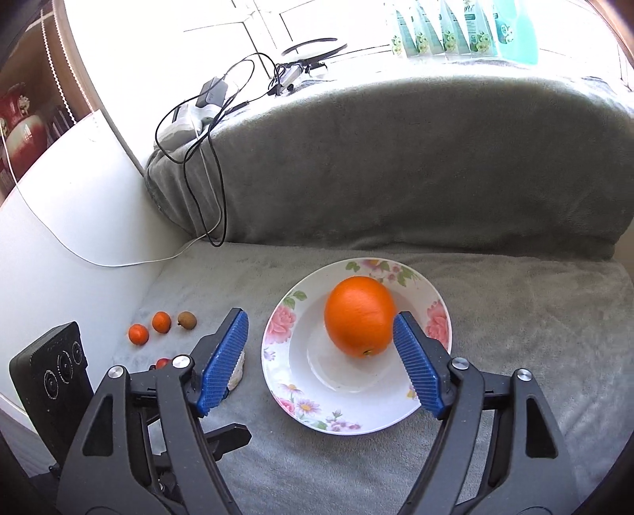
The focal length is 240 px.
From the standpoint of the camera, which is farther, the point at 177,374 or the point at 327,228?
the point at 327,228

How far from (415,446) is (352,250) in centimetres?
24.4

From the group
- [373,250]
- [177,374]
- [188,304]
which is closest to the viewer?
[177,374]

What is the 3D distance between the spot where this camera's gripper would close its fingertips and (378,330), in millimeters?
76

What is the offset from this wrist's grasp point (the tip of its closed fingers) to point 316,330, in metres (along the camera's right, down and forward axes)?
(-0.003, 0.049, 0.122)

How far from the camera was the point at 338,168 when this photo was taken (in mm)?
259

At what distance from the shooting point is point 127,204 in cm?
39.4

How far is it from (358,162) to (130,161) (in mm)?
477

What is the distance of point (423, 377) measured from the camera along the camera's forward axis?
0.07m

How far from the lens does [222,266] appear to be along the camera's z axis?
1.300 feet

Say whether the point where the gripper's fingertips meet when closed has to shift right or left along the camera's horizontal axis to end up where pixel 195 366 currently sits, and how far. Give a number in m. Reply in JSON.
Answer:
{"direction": "left", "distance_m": 0.044}

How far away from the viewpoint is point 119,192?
0.37 metres

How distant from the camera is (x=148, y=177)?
1.311 feet

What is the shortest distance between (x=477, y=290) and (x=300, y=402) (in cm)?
20.7

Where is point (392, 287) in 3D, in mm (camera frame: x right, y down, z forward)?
(76, 38, 239)

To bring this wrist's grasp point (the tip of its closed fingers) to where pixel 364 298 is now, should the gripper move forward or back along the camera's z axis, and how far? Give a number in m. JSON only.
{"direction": "forward", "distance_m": 0.066}

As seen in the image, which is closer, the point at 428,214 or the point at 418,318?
the point at 418,318

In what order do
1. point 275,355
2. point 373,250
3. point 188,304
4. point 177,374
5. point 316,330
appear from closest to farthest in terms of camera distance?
point 177,374 < point 275,355 < point 316,330 < point 373,250 < point 188,304

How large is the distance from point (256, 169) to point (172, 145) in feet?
0.66

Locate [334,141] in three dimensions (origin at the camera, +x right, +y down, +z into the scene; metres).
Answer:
(0.017, -0.112, 0.235)

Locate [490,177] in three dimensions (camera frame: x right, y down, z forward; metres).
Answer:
(0.171, -0.073, 0.191)

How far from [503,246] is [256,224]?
0.37 m

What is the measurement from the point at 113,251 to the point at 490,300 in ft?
2.05

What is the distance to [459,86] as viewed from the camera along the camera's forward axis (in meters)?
0.15

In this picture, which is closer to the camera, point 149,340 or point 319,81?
point 319,81

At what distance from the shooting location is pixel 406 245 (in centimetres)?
30.4

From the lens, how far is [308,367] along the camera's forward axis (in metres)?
0.22
